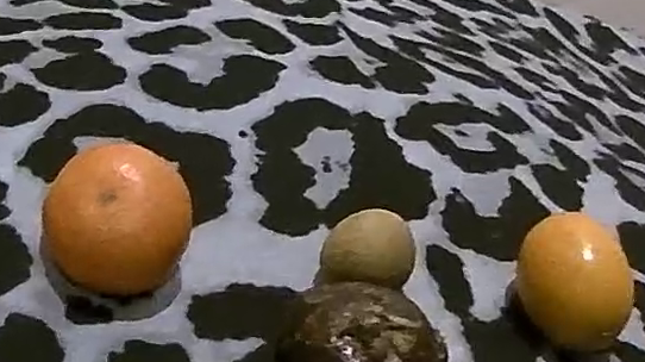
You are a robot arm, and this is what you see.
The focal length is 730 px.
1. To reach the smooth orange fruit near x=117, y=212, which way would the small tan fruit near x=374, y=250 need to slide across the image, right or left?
left
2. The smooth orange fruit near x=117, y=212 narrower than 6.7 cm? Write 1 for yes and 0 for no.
1
